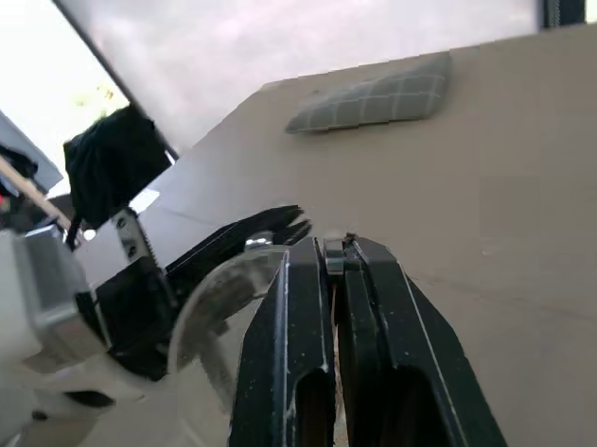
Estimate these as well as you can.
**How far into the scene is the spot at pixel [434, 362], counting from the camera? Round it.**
6 centimeters.

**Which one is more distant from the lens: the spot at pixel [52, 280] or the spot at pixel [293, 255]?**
The spot at pixel [52, 280].

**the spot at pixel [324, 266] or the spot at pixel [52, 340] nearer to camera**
The spot at pixel [324, 266].

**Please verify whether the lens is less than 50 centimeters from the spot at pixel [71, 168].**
No.

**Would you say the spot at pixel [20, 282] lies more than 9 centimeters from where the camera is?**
Yes.

